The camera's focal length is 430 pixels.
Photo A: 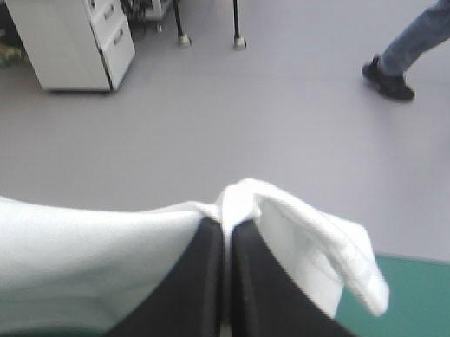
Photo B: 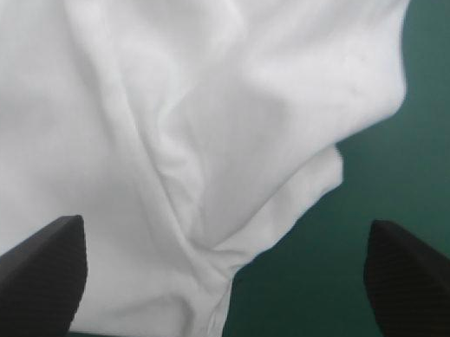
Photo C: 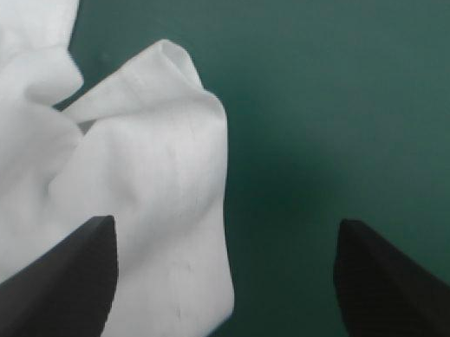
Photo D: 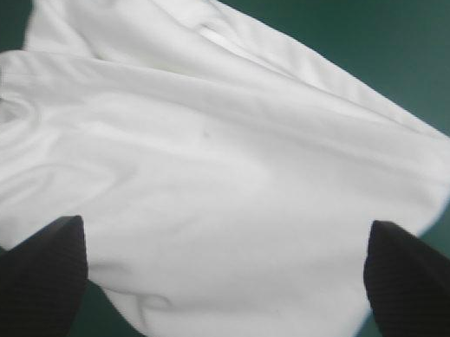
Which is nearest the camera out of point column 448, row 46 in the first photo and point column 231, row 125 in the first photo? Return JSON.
{"answer": "point column 231, row 125 in the first photo"}
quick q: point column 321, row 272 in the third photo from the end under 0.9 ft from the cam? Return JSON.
{"answer": true}
